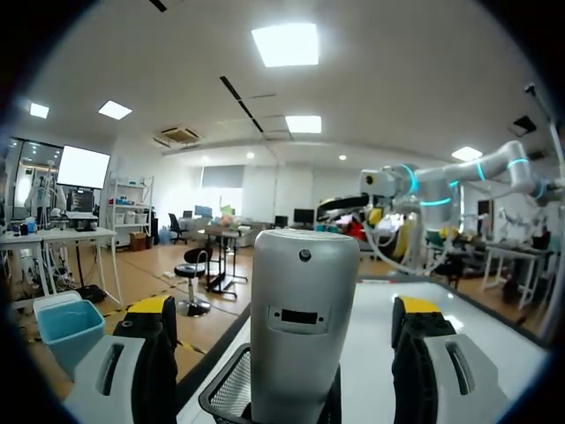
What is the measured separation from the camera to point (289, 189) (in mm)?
4977

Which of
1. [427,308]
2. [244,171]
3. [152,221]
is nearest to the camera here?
[427,308]

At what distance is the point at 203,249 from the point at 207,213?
4.028 meters

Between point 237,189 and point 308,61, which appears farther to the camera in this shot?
point 237,189

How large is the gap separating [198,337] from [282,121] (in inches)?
131.14

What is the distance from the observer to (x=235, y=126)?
127.20 inches

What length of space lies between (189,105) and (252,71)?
1288 millimetres

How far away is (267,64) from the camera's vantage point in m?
1.519

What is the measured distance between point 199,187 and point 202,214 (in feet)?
2.819

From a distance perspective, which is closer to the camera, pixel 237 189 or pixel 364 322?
pixel 364 322

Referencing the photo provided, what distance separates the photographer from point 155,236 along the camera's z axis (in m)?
3.998

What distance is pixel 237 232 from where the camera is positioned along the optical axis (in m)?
2.035

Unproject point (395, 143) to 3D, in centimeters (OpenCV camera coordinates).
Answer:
(224.8, -155.2, 317.0)

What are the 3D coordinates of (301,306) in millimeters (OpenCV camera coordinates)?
(5, 32, 63)

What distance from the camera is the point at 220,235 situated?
6.361ft

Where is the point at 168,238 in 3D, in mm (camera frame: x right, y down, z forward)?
(-3249, 555, 4359)

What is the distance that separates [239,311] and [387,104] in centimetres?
323.4

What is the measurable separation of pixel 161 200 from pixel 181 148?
5.019ft

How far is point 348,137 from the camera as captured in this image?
3.396 m

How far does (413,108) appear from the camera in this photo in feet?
6.194

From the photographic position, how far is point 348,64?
4.676 ft

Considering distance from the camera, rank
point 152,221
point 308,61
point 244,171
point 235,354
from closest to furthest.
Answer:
point 235,354 → point 308,61 → point 152,221 → point 244,171

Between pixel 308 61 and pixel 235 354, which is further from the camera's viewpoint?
pixel 308 61
